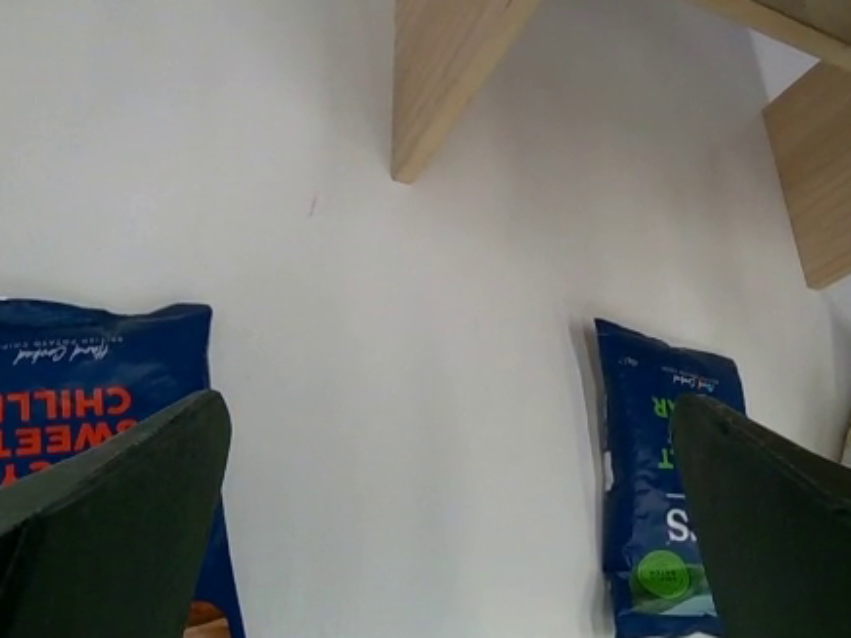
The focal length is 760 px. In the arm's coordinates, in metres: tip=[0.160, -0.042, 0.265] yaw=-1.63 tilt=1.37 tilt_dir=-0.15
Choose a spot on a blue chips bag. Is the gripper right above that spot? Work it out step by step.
Blue chips bag: at (650, 560)
Going straight down, the gripper lands at: (229, 581)
Gap right in the image ≈ 0.236 m
Gap up in the image ≈ 0.027 m
Image right, in the arm's axes = (cos(yaw), sin(yaw)) = (cos(-1.63), sin(-1.63)) = (-0.059, -0.998)
Image up, in the arm's axes = (-sin(yaw), cos(yaw)) = (0.998, -0.059)
Move = gap right × image right + gap up × image up = 0.236 × (-0.059, -0.998) + 0.027 × (0.998, -0.059) = (0.013, -0.237) m
New position = tip + move = (0.160, -0.042) + (0.013, -0.237) = (0.173, -0.279) m
Distance to move = √(0.013² + (-0.237)²) = 0.237 m
Lined up (within 0.02 m)? 0.237 ≥ 0.02, so no
